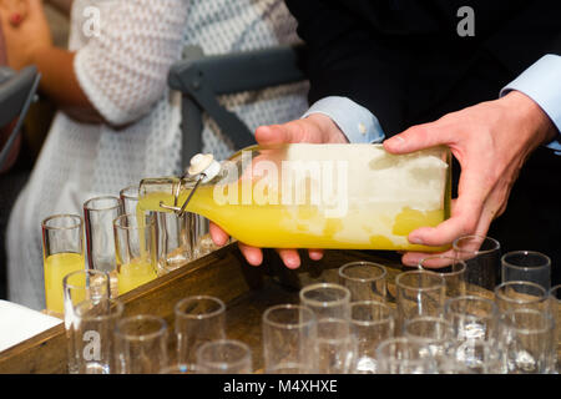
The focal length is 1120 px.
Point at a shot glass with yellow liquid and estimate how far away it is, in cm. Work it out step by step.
Pixel: (61, 256)
Endpoints: (52, 314), (66, 215)
Size in pixels = √((66 - 52)² + (314 - 215)²) = 100 px
Actual size ≈ 8.3 cm
Distance = focal length · actual size / size in pixels = 1120 · 8.3 / 100 = 93.0 cm
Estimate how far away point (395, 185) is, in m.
0.832
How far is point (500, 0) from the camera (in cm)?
103.5
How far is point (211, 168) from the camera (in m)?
0.841
